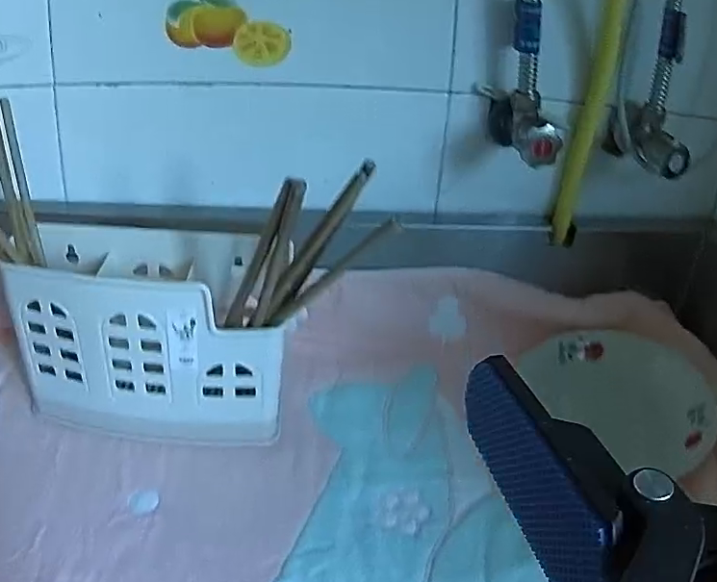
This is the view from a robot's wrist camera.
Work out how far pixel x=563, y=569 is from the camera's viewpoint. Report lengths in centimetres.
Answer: ~8.3 cm
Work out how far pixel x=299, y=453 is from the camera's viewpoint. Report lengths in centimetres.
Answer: ~42.4 cm
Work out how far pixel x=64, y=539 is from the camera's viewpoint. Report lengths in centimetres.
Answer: ~32.3 cm
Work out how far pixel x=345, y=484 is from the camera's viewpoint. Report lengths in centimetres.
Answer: ~40.4 cm
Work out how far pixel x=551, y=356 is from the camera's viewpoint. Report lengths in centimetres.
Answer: ~50.7 cm
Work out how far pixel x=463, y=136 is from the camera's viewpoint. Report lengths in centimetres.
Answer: ~48.8 cm
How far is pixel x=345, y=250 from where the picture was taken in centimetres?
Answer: ~50.6 cm
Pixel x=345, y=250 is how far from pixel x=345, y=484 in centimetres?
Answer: ~19.9 cm
